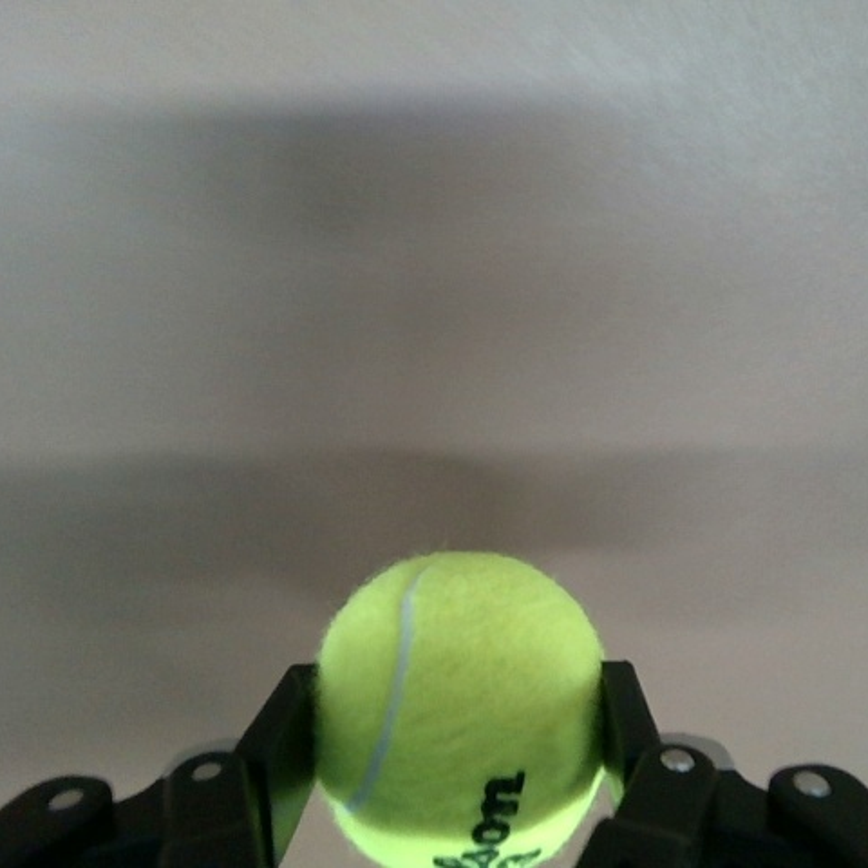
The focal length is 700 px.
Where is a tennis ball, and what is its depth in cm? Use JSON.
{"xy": [460, 660], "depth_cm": 11.8}
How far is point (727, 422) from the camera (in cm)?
21.0
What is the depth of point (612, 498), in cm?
22.1
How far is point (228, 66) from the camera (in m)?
0.174
